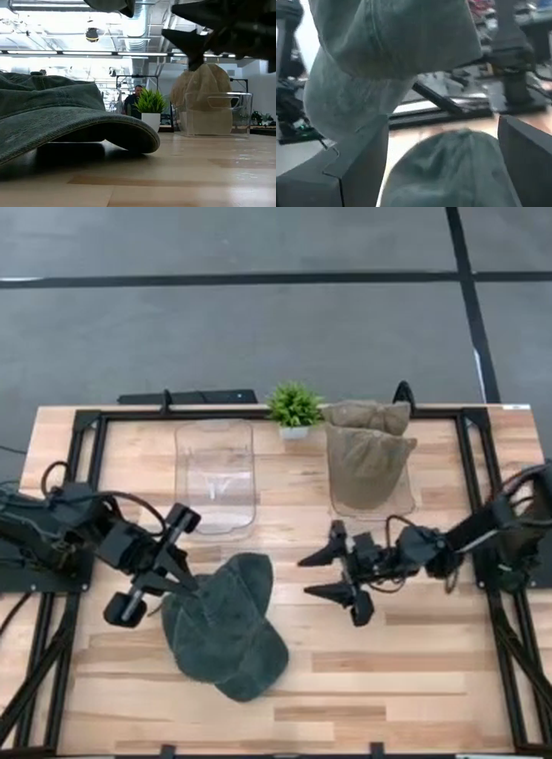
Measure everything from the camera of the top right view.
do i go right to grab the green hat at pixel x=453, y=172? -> Yes.
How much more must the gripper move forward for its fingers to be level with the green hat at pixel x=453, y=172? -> About 11.6 cm.
